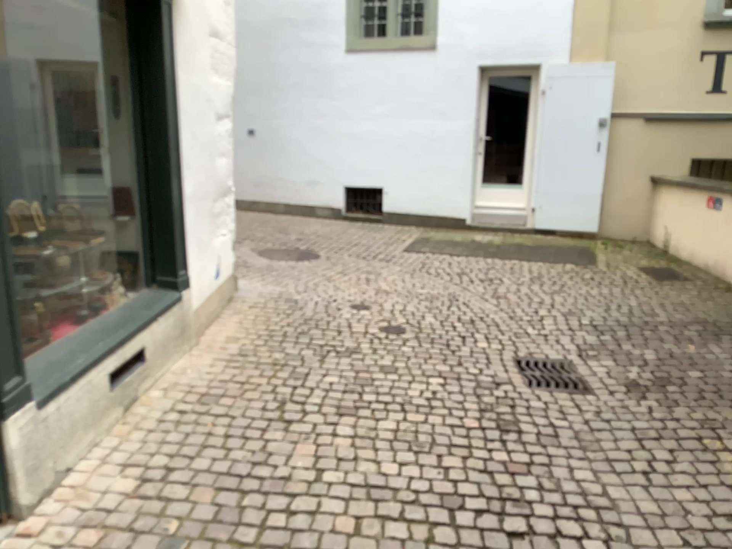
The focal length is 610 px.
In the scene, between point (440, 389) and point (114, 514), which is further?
point (440, 389)

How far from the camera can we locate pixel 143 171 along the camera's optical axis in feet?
11.7

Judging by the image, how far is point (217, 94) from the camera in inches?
181

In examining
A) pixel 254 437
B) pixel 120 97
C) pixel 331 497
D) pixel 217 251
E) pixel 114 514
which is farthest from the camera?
pixel 217 251

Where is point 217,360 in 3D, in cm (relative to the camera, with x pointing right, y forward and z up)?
(-88, 375, -53)

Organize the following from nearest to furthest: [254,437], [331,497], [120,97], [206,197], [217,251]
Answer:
[331,497], [254,437], [120,97], [206,197], [217,251]

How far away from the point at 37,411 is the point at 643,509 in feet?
7.91

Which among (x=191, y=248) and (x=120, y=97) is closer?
(x=120, y=97)

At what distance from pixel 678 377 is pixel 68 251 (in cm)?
375

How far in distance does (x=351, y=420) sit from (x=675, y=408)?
1805 mm

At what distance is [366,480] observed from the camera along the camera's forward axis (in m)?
2.56

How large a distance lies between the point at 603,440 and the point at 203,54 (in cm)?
348

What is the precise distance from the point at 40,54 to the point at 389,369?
107 inches

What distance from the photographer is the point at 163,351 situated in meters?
3.49

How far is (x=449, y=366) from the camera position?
388 cm

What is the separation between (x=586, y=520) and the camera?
2354 millimetres

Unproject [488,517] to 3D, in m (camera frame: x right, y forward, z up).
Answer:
(0.50, 2.34, -0.94)

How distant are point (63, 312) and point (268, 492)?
1.50 metres

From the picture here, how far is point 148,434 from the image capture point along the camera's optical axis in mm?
2822

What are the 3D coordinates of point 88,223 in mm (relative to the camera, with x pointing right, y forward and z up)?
(-1592, 3551, 304)

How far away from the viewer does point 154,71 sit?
345cm

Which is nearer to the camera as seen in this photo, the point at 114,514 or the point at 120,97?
the point at 114,514

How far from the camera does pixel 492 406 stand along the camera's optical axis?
3.33 m
